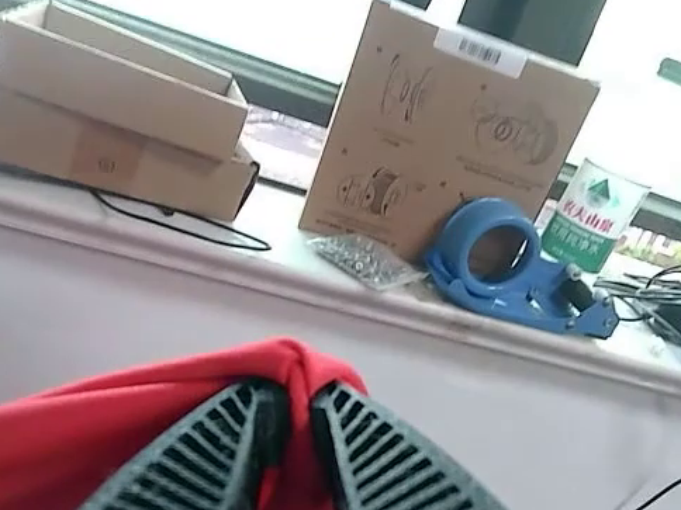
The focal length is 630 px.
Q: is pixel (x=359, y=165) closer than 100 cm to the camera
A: Yes.
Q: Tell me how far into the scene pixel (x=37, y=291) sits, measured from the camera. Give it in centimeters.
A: About 47.3 cm.
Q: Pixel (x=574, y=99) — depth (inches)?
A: About 21.6 in.
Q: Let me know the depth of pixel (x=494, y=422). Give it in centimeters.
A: About 58.0 cm.
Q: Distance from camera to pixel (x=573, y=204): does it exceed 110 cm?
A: No.
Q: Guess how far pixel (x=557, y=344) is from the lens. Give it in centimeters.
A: About 55.7 cm.
